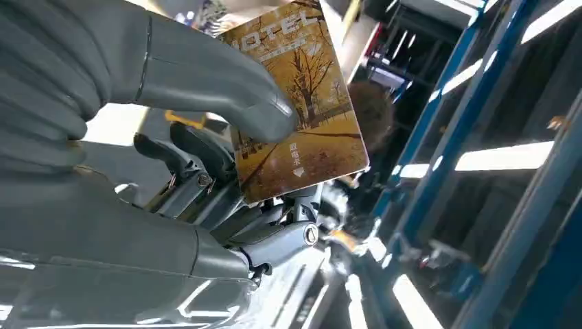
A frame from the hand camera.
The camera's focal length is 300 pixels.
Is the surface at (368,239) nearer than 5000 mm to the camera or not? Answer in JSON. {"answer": true}
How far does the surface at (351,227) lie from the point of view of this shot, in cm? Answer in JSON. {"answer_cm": 223.3}
